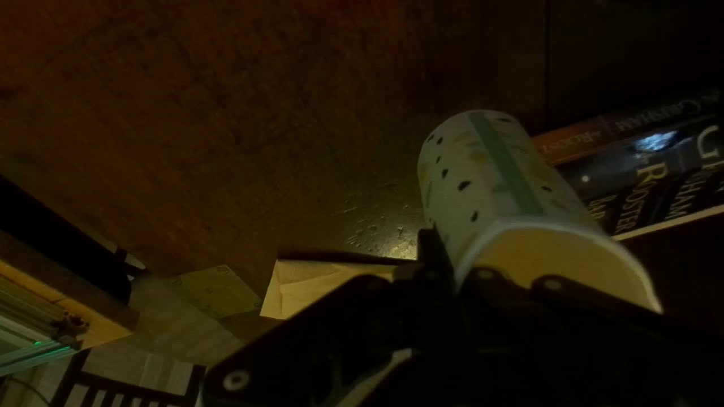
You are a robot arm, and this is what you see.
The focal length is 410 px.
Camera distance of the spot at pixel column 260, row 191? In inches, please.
11.5 in.
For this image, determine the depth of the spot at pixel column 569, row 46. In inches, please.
Somewhere near 9.0 in.
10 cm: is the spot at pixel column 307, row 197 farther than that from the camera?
yes
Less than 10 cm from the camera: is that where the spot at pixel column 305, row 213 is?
no
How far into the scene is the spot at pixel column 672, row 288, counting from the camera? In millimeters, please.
Its depth is about 450 mm.
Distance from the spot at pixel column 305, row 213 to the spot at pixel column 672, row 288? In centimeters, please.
The distance is about 41.0 cm.
